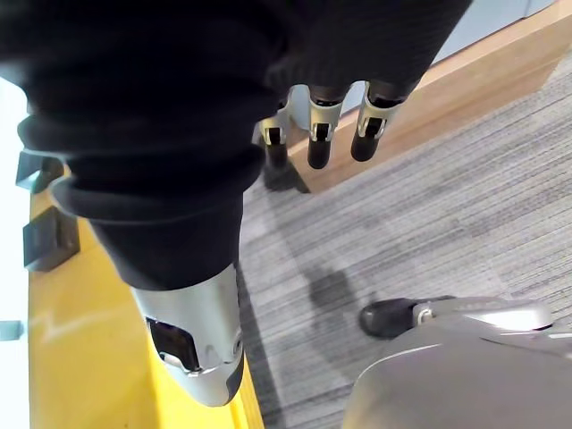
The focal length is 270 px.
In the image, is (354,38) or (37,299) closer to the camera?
(354,38)

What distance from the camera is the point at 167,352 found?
7.0 centimetres

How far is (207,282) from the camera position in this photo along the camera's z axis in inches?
2.56

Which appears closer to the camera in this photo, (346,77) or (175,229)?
(175,229)

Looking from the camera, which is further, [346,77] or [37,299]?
[37,299]

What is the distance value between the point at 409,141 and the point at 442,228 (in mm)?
207

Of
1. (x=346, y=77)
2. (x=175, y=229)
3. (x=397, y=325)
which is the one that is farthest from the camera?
(x=397, y=325)

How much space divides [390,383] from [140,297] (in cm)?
12.2

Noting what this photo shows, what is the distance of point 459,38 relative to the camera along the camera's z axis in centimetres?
43.4

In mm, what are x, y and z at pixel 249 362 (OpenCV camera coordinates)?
(-70, 330, 642)

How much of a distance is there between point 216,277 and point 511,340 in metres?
0.161

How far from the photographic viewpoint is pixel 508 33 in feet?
1.472

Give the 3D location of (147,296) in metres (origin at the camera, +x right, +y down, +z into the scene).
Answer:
(-0.030, 0.016, 0.061)

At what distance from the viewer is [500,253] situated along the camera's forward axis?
527 mm

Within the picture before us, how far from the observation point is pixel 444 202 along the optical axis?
0.586 meters

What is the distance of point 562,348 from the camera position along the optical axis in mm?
120

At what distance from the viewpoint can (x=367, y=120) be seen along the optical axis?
0.143 metres

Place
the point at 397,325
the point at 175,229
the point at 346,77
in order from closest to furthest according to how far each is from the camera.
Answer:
the point at 175,229 < the point at 346,77 < the point at 397,325

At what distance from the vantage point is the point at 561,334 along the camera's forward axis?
14.9cm

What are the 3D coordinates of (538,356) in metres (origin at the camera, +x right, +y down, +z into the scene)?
(0.113, 0.058, 0.115)

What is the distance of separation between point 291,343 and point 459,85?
0.625m

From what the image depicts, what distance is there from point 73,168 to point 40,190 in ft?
2.819

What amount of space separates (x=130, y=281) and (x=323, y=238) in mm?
617
